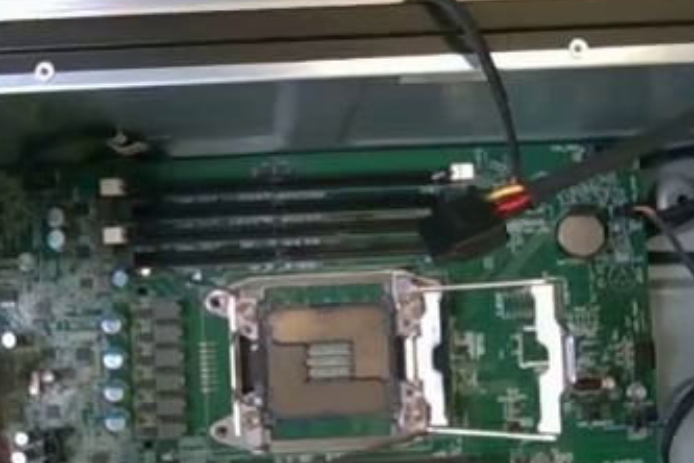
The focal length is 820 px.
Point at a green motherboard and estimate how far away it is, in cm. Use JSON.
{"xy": [246, 384], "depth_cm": 35.8}
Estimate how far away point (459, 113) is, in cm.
30.6
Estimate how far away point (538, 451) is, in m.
0.36
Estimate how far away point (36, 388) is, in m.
0.36
